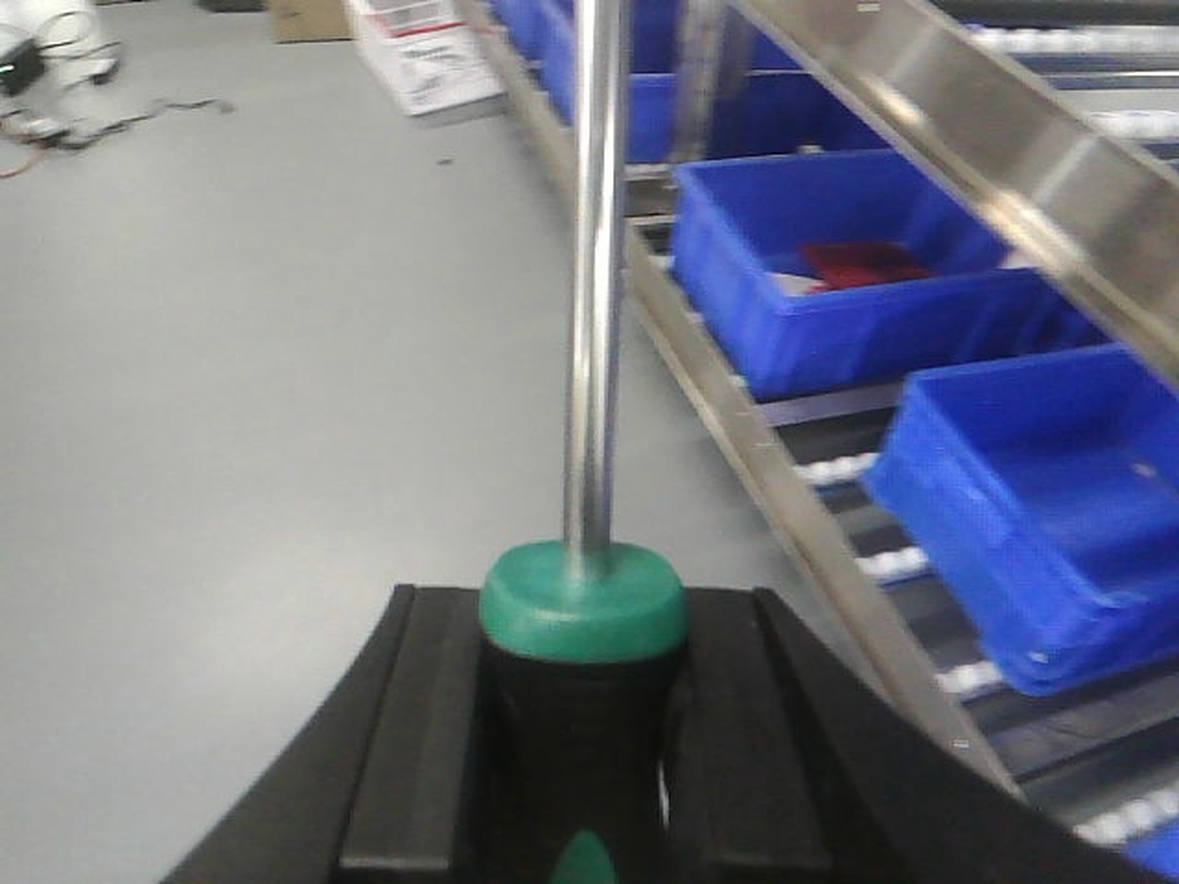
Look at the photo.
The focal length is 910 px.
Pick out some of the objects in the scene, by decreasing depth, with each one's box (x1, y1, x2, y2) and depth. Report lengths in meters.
- white box: [346, 0, 503, 116]; 2.372 m
- blue plastic bin: [540, 0, 884, 164]; 1.683 m
- red object: [800, 241, 932, 291]; 1.444 m
- blue plastic bin: [672, 151, 1072, 401]; 1.387 m
- blue plastic bin: [868, 344, 1179, 694]; 1.145 m

